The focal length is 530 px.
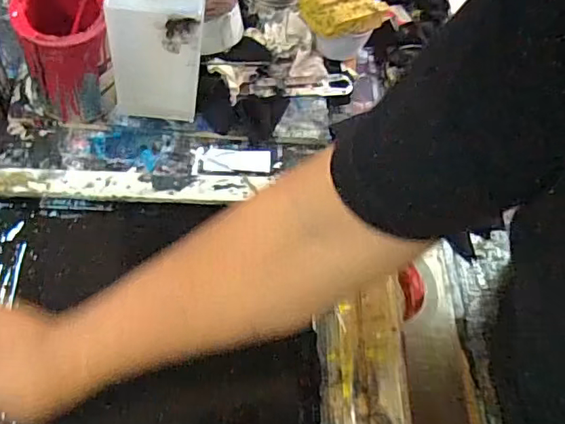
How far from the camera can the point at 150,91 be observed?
57.9cm

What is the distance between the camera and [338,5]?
0.666 m

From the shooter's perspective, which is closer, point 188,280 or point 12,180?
point 188,280

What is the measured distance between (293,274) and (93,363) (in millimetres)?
161

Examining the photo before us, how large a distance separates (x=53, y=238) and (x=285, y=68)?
14.07 inches

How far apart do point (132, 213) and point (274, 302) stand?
264 mm

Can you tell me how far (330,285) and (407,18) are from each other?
1.868 feet

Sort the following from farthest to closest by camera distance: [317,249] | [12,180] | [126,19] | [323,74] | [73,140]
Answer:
[323,74] → [73,140] → [12,180] → [126,19] → [317,249]

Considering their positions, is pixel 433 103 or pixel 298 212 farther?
pixel 433 103

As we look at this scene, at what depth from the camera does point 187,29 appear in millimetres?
488

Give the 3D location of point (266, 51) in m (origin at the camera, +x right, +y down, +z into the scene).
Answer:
(-0.020, -0.206, 0.674)

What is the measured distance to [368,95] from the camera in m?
0.735

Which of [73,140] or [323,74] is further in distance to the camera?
[323,74]

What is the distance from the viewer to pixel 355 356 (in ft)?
1.642

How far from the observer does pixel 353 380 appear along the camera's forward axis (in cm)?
49.5

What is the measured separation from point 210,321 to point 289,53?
1.381 ft

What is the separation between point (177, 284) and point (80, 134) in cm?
33.5

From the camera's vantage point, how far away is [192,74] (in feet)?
1.802

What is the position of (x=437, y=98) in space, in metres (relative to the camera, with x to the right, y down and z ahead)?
(0.204, -0.158, 0.761)

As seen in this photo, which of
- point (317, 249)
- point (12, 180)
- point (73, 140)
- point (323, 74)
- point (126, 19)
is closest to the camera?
point (317, 249)

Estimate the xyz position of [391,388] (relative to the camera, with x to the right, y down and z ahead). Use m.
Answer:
(0.082, 0.138, 0.476)

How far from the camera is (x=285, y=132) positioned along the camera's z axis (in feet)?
2.192

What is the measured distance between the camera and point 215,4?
67.0 cm
